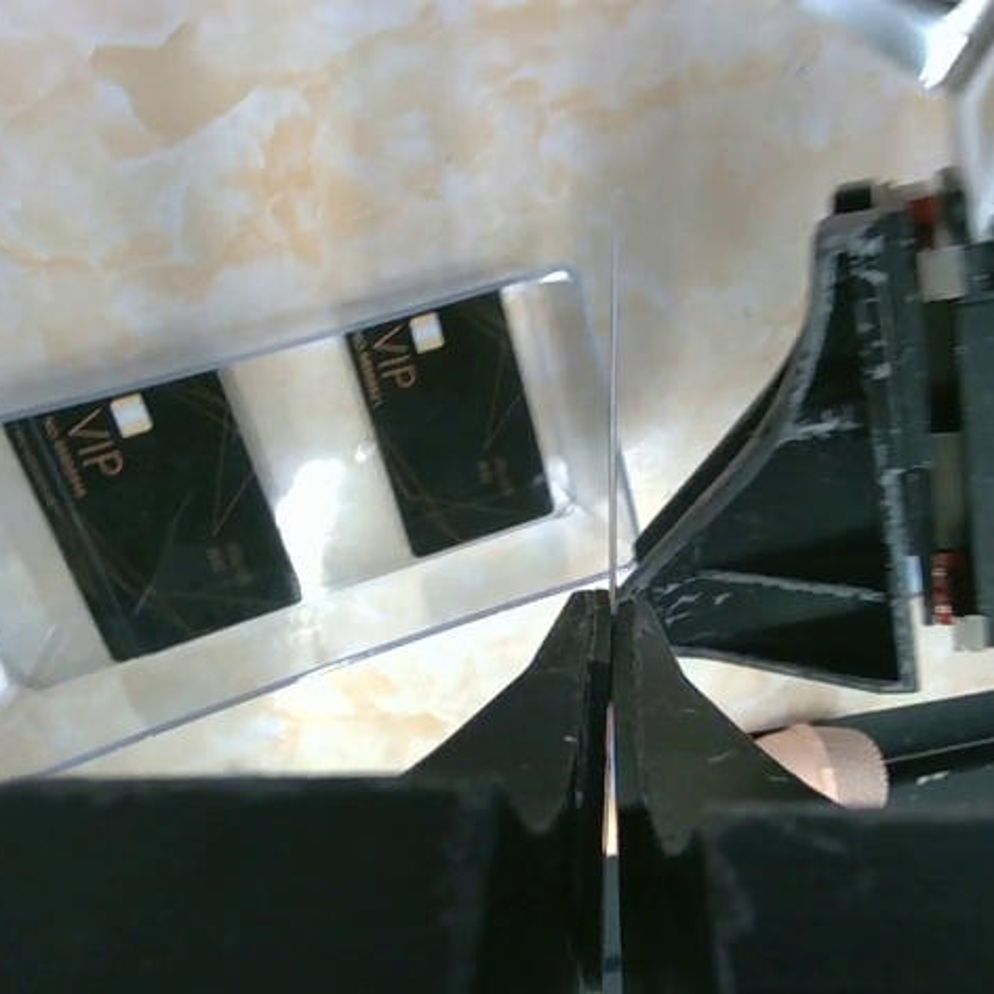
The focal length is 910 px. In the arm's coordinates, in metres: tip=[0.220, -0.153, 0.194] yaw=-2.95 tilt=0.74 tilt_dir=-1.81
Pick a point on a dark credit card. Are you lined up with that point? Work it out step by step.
Dark credit card: at (137, 464)
Spot straight below the gripper: (422, 456)
Error right in the image ~ -0.089 m
Error up in the image ~ 0.002 m
Image right, in the arm's axes = (cos(yaw), sin(yaw)) = (cos(-2.95), sin(-2.95)) = (-0.982, -0.190)
Image up, in the arm's axes = (-sin(yaw), cos(yaw)) = (0.190, -0.982)
Move = error right * image right + error up * image up = -0.089 * (-0.982, -0.190) + 0.002 * (0.190, -0.982) = (0.088, 0.015) m
New position = tip + move = (0.220, -0.153) + (0.088, 0.015) = (0.308, -0.138) m
Length of the move = sqrt(0.088**2 + 0.015**2) = 0.089 m
Lined up (within 0.02 m)? 0.089 >= 0.02, so no
